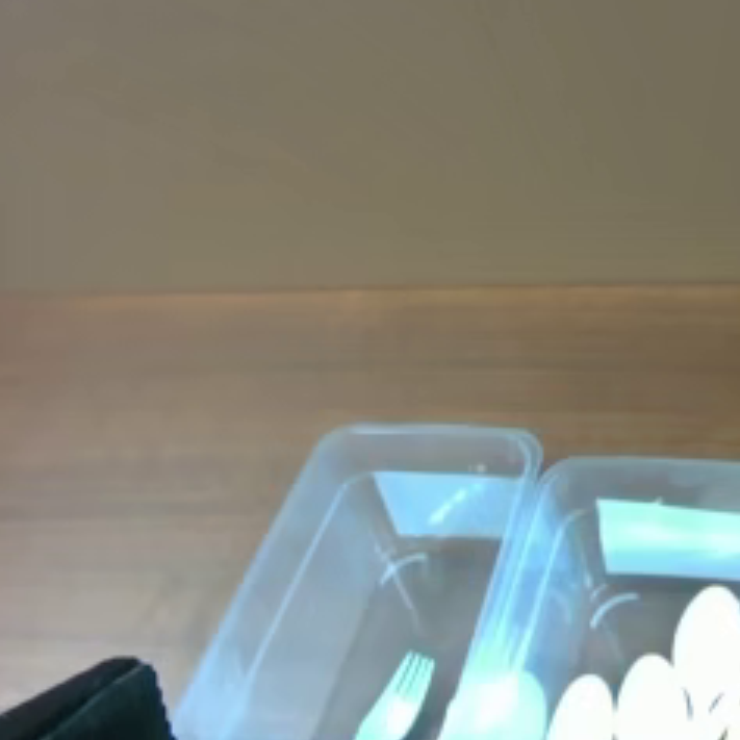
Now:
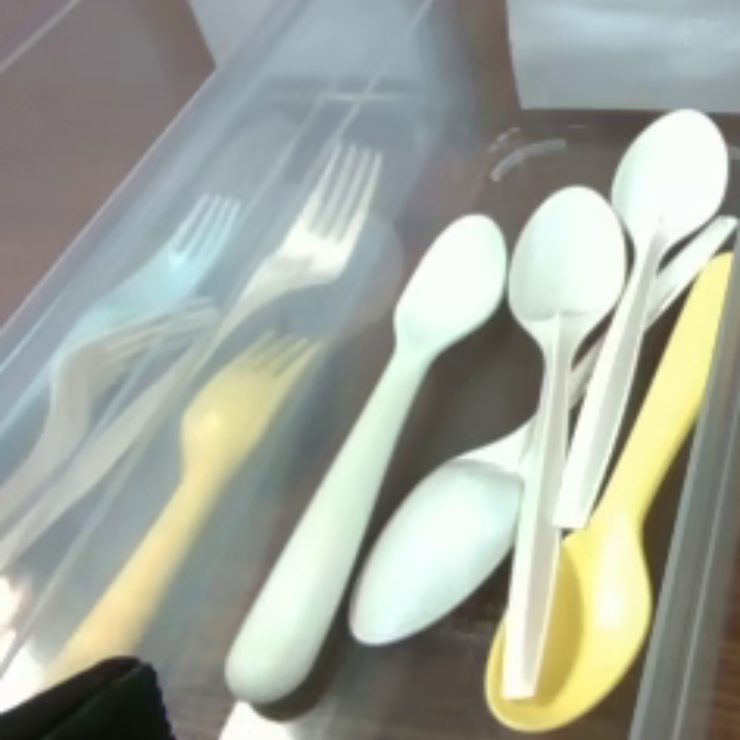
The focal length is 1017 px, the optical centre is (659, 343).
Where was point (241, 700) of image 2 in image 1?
out of view
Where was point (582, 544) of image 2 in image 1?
out of view
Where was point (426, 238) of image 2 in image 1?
[557, 686]
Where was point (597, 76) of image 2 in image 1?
[657, 560]
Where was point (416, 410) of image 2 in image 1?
out of view
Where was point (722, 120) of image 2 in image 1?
[736, 587]
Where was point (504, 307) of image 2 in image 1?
out of view
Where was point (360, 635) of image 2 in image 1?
out of view
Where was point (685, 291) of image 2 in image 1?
[724, 734]
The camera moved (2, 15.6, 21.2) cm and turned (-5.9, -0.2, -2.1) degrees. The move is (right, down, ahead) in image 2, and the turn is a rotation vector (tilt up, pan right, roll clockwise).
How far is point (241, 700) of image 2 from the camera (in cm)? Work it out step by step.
In image 1: out of view, so can't triangulate
Depth ≈ 23.5 cm
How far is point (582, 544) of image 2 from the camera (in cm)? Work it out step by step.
In image 1: out of view, so can't triangulate
Depth ≈ 23.8 cm
